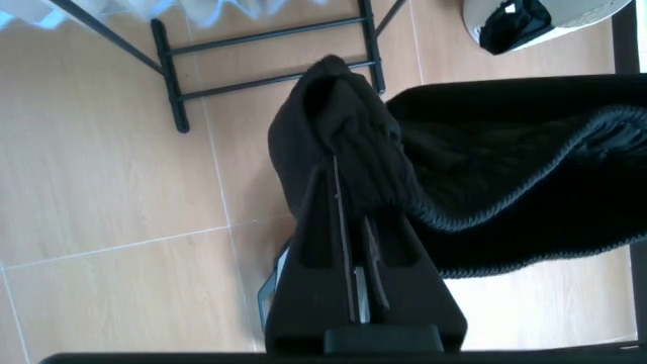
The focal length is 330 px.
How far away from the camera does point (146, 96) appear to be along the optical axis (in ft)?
3.959

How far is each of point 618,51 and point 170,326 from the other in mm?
2108

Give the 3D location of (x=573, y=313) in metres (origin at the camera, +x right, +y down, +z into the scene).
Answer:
(1.129, 0.588, 1.441)

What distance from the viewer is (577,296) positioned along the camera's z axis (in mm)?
1435

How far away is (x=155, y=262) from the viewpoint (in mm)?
1251

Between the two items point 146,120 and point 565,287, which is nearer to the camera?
point 146,120

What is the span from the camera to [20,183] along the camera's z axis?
1179mm

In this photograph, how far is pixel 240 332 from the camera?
1307mm

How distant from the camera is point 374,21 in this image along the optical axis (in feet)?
4.156

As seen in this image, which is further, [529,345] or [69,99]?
[529,345]

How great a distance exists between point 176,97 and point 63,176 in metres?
0.502

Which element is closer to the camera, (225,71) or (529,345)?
(225,71)

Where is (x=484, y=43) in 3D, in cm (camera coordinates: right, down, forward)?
(53.7, -44.4, 106.0)

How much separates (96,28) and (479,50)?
1.285 meters

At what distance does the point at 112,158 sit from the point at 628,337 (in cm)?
231.4

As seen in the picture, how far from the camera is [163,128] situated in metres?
1.221

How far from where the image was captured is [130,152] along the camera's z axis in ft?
3.984

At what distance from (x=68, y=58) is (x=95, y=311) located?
93.6 centimetres

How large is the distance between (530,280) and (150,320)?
1.566m

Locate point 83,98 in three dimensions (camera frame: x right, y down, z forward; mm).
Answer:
(-847, -298, 1186)

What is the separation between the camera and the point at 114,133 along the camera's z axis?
1204mm
